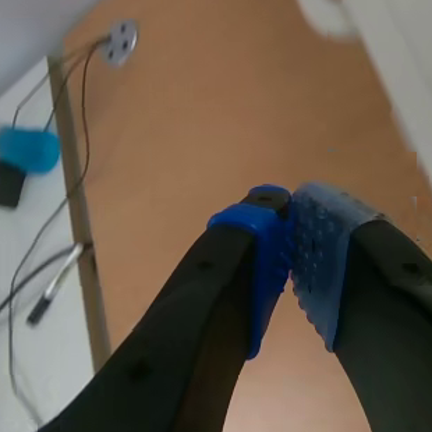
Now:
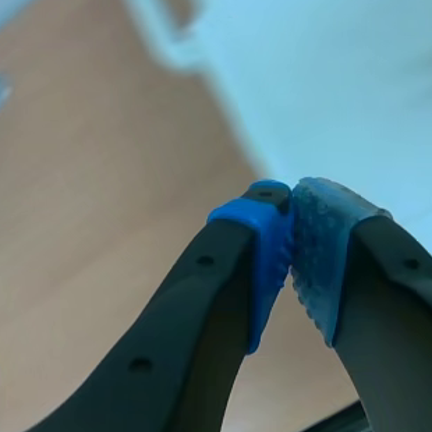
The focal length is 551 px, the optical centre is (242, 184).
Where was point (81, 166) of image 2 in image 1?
[210, 119]
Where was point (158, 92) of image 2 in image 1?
[293, 43]
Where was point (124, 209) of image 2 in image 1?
[252, 168]
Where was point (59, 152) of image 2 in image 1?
[188, 103]
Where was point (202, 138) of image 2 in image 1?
[339, 97]
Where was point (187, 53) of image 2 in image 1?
[334, 17]
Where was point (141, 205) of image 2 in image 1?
[270, 166]
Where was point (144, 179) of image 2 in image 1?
[274, 137]
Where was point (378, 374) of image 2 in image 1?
on the gripper
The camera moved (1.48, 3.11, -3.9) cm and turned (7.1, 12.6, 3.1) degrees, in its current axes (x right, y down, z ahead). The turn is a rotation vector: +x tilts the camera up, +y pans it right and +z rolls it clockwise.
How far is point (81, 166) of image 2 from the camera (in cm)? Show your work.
In image 1: (210, 119)
Lens distortion: small
With the camera's turn undone = (210, 119) rotated by (-7.1, -12.6, -3.1) degrees = (84, 192)
Parallax in y = 192 − 166 = 26 px
Pixels from centre = 192 − 184 = 8 px
Depth = (focal length × move down − pixels from centre × move ahead) / parallax = (551 × 3.11 − 8 × (-3.9)) / 26 = (1713.61 − (-31.2)) / 26 = 1744.81 / 26 = 67.1 cm
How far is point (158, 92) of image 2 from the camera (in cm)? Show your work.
In image 1: (293, 43)
Lens distortion: small
With the camera's turn undone = (293, 43) rotated by (-7.1, -12.6, -3.1) degrees = (166, 114)
Parallax in y = 114 − 92 = 22 px
Pixels from centre = 114 − 184 = -70 px
Depth = (focal length × move down − pixels from centre × move ahead) / parallax = (551 × 3.11 − (-70) × (-3.9)) / 22 = (1713.61 − 273) / 22 = 1440.61 / 22 = 65.5 cm
